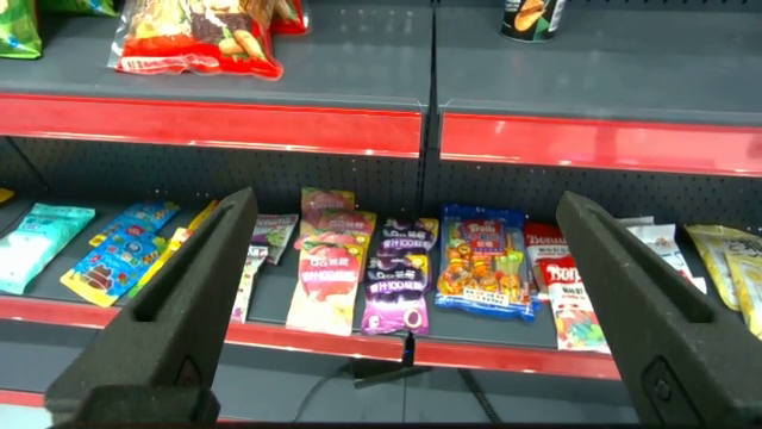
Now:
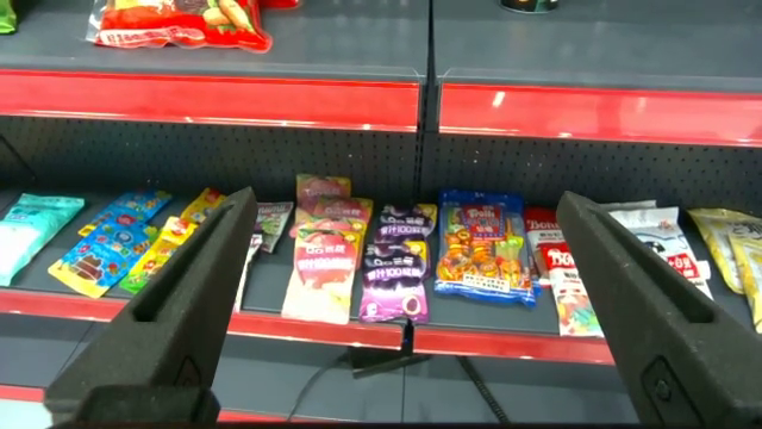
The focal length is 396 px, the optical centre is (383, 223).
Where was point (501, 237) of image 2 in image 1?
[501, 252]
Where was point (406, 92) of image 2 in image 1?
[409, 120]
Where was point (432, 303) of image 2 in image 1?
[433, 316]
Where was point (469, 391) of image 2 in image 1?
[469, 402]
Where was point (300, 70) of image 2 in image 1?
[310, 99]
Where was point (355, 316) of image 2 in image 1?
[357, 328]
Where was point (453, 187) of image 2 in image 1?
[454, 202]
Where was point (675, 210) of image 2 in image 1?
[672, 227]
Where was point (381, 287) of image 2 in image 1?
[383, 300]
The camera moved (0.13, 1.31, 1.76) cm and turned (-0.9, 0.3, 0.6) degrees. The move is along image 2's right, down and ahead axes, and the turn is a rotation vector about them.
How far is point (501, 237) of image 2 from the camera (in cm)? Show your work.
Same point in image 1: (501, 252)
Lens distortion: small
Corrected for the turn = (501, 252) rotated by (0.9, -0.3, -0.6) degrees = (499, 244)
Disparity in y = 244 - 237 = 7 px, too small to triangulate
Estimated depth ~ 68.6 cm
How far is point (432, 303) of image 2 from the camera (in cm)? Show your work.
Same point in image 1: (433, 316)
Lens distortion: small
Corrected for the turn = (433, 316) rotated by (0.9, -0.3, -0.6) degrees = (432, 309)
Disparity in y = 309 - 303 = 6 px, too small to triangulate
Estimated depth ~ 63.0 cm
